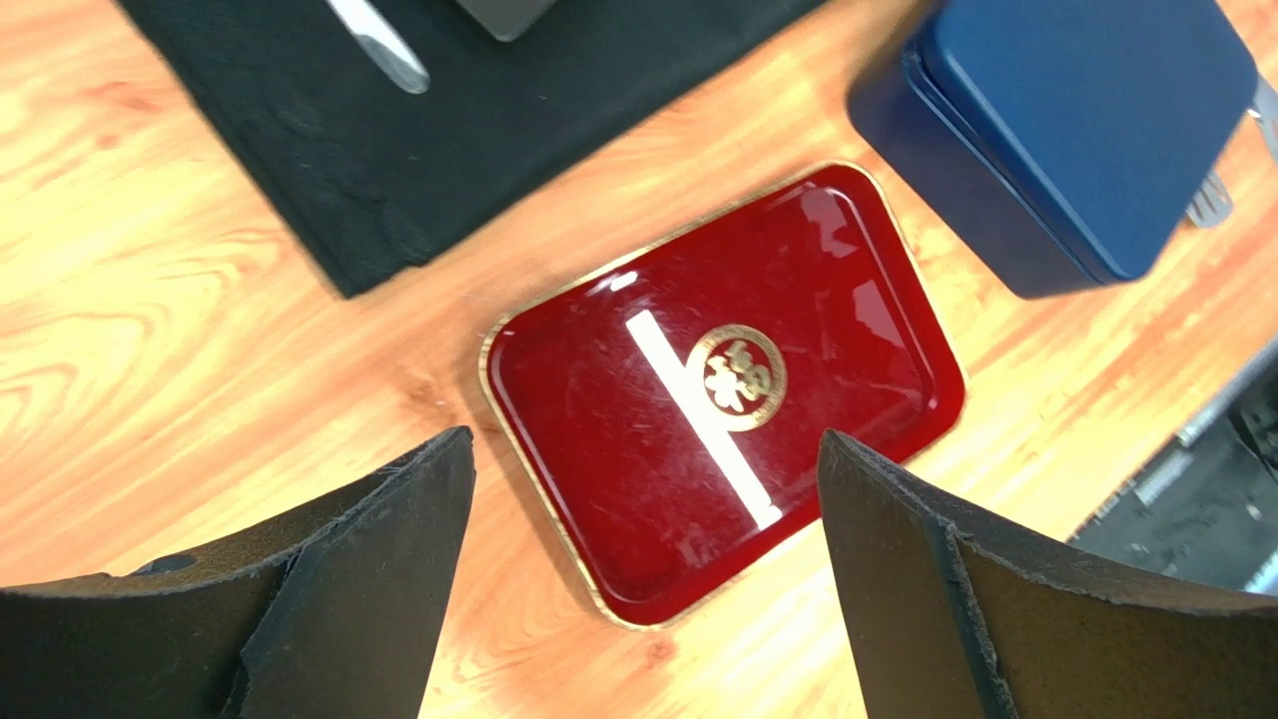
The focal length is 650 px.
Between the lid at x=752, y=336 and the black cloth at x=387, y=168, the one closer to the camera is the black cloth.
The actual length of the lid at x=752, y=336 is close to 24.0 centimetres.
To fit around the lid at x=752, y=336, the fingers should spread 16.9 centimetres.
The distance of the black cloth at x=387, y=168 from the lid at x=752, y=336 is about 19.8 centimetres.
